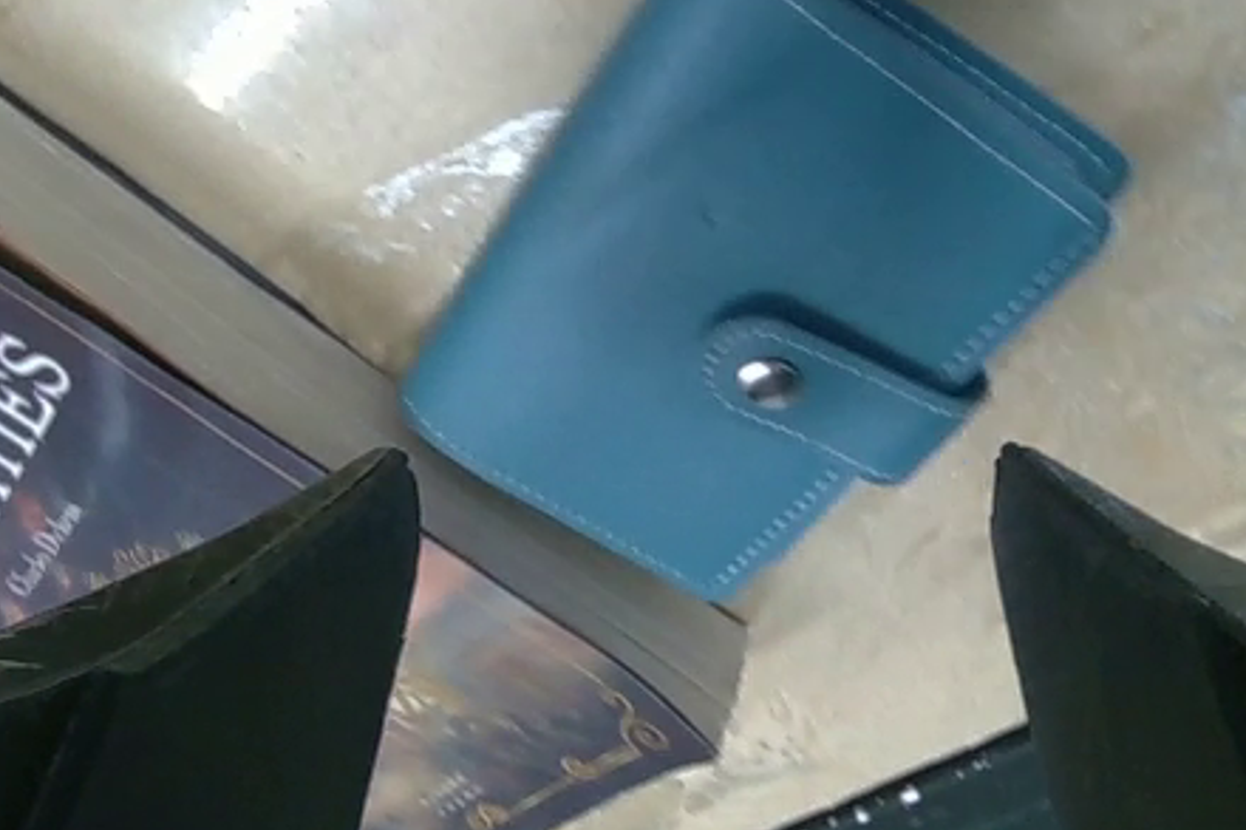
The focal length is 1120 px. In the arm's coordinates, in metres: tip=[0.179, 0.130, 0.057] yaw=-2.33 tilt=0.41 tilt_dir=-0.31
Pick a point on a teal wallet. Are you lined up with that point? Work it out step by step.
Teal wallet: pixel (737, 301)
Where the gripper would land: (739, 363)
Error right in the image ≈ -0.001 m
Error up in the image ≈ 0.010 m
Image right, in the arm's axes = (cos(yaw), sin(yaw)) = (cos(-2.33), sin(-2.33)) = (-0.688, -0.725)
Image up, in the arm's axes = (-sin(yaw), cos(yaw)) = (0.725, -0.688)
Move = error right × image right + error up × image up = -0.001 × (-0.688, -0.725) + 0.010 × (0.725, -0.688) = (0.008, -0.006) m
Goal = tip + move = (0.179, 0.130) + (0.008, -0.006) = (0.187, 0.124) m
Length of the move = √(0.008² + (-0.006)²) = 0.010 m
Lined up (within 0.02 m)? 0.010 < 0.02, so yes
